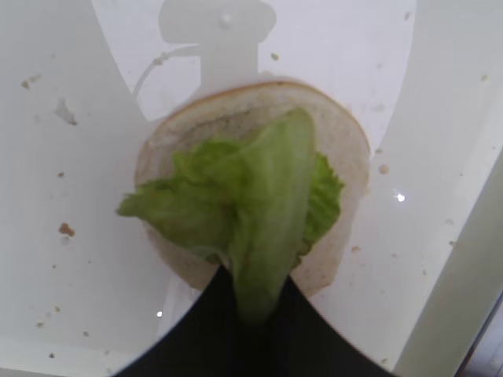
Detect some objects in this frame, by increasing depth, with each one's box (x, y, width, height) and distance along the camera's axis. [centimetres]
- round bread slice: [135, 82, 234, 214], 13.0 cm
- brown crumb: [378, 164, 12, 11], 15.3 cm
- brown crumb: [59, 222, 16, 15], 15.4 cm

